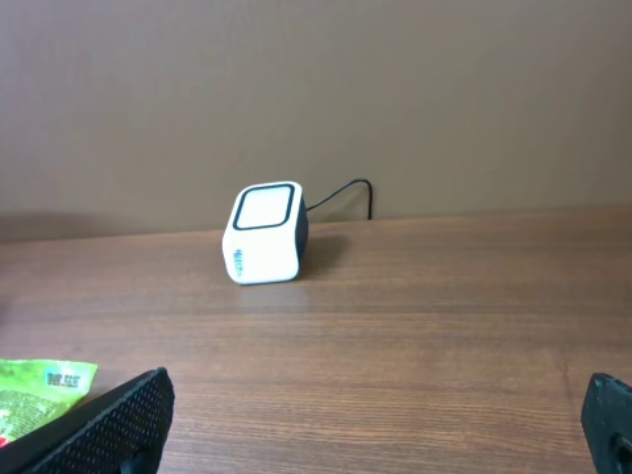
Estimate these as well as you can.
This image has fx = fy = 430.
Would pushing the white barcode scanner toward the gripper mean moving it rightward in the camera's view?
Yes
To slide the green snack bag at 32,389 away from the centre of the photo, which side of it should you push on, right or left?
Right
